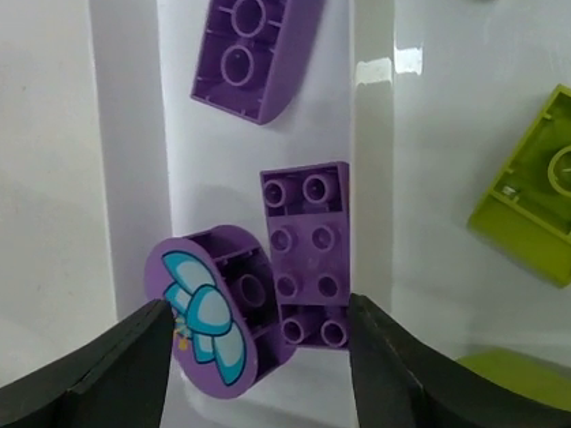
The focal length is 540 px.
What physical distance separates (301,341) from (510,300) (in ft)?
0.227

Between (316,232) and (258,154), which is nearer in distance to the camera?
(316,232)

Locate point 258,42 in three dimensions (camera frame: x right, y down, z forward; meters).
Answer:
(-0.009, -0.056, 0.181)

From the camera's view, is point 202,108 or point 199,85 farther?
point 202,108

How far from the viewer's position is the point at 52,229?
286 mm

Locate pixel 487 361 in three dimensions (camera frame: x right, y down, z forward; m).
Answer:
(0.062, 0.045, 0.163)

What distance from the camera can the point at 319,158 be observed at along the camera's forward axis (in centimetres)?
19.6

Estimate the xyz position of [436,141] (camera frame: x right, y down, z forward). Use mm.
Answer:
(48, -23, 173)

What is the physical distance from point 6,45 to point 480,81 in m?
0.244

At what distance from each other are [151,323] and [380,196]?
8.4cm

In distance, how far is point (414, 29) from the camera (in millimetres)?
171

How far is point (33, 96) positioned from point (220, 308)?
0.169 metres

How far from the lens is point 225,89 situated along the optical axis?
0.188 metres

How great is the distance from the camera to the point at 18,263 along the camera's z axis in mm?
308

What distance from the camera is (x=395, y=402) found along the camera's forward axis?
0.293ft

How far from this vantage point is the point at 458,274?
0.176 metres

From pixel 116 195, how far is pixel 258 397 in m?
0.103

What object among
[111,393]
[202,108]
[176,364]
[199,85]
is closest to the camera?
[111,393]

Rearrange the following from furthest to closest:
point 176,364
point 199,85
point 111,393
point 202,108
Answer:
point 176,364 → point 202,108 → point 199,85 → point 111,393

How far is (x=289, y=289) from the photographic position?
0.611 ft

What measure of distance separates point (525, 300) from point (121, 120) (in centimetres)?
15.8

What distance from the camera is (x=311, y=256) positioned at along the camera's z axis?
180mm

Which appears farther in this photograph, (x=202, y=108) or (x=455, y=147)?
(x=202, y=108)
